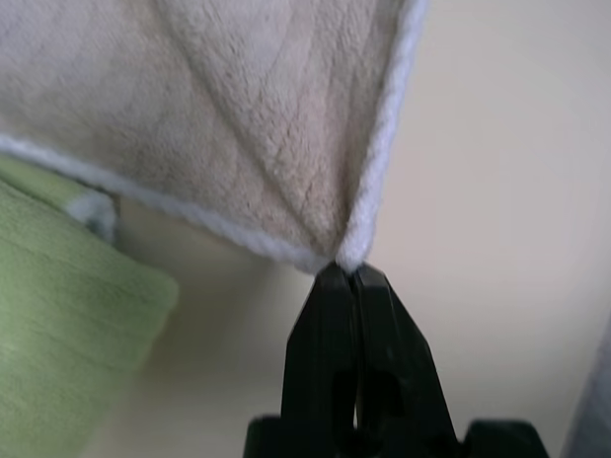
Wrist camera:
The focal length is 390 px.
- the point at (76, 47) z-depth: 5.4 inches
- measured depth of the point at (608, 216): 8.2 inches
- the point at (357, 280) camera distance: 3.9 inches
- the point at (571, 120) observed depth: 7.9 inches
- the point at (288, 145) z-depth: 5.2 inches
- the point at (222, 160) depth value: 5.3 inches
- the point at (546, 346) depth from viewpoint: 8.1 inches
